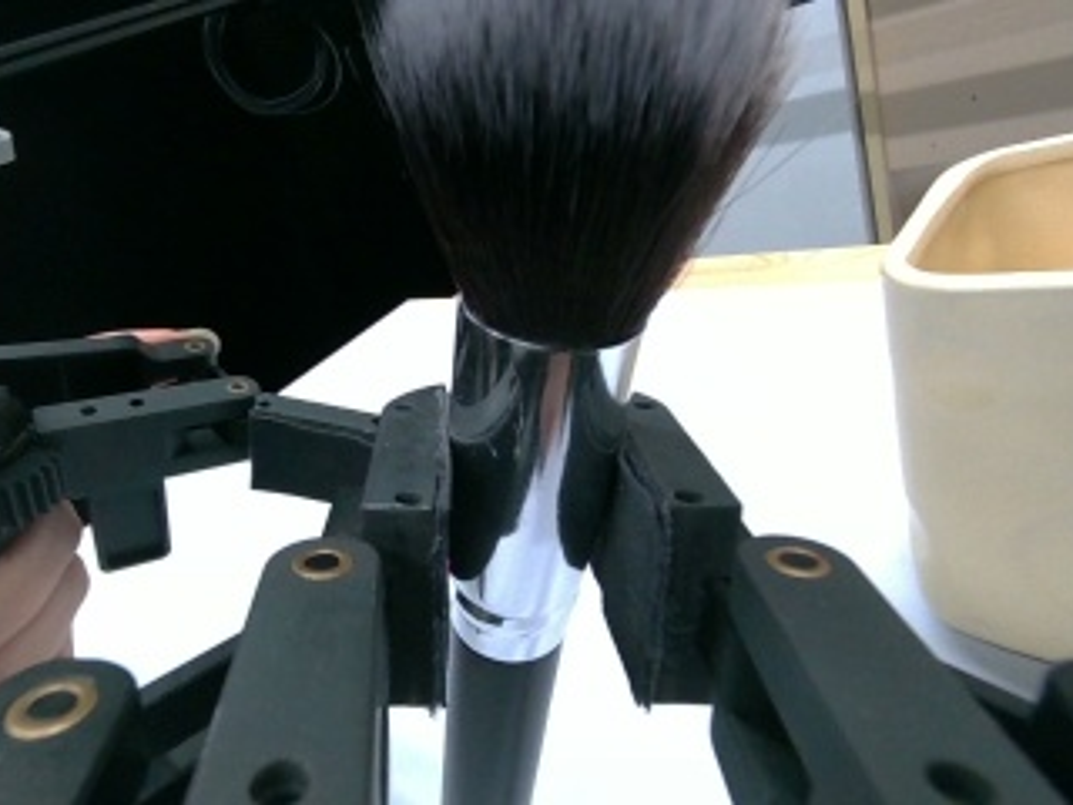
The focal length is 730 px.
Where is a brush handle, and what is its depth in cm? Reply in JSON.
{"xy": [501, 692], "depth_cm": 9.6}
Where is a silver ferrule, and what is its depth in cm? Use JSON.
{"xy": [534, 394], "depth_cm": 7.8}
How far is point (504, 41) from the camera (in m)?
0.059
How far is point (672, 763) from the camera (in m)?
0.196
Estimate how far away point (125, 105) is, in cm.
118.3
